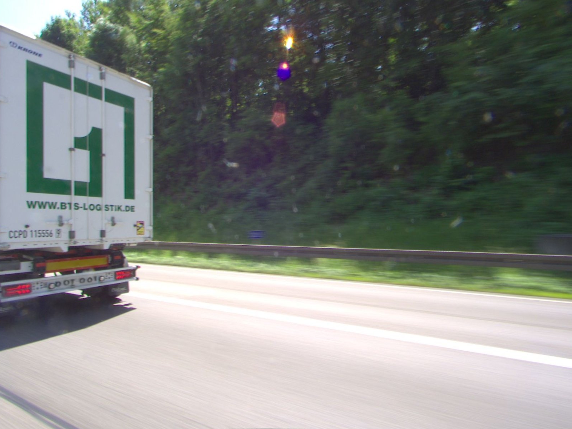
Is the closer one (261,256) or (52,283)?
(52,283)

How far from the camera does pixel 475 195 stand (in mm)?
12485

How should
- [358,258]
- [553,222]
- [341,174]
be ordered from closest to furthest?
[358,258], [553,222], [341,174]

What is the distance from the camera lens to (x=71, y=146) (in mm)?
4670

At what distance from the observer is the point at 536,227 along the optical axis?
10795mm

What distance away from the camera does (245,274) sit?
1026 centimetres

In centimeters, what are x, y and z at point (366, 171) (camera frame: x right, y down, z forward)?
(369, -190, 1649)

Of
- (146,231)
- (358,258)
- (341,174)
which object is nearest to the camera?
(146,231)

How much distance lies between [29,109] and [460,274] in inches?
362

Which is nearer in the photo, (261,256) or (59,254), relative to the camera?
(59,254)

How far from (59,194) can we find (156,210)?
1.65m

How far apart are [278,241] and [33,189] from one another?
1036 cm

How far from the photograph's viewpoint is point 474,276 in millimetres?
9072

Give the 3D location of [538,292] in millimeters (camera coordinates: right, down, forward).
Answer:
(5141, 1546, 7468)

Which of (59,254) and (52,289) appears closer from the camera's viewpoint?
(52,289)

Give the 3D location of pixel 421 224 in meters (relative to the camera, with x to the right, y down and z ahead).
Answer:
(4.79, 0.35, 12.79)

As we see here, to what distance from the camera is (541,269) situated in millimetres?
7784

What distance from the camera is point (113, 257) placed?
5.48 m

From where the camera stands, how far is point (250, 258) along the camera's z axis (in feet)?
41.8

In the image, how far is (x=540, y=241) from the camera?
983 cm

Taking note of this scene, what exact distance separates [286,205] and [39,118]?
43.2ft

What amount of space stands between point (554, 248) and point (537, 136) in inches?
316

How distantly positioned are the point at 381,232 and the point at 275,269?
448 centimetres
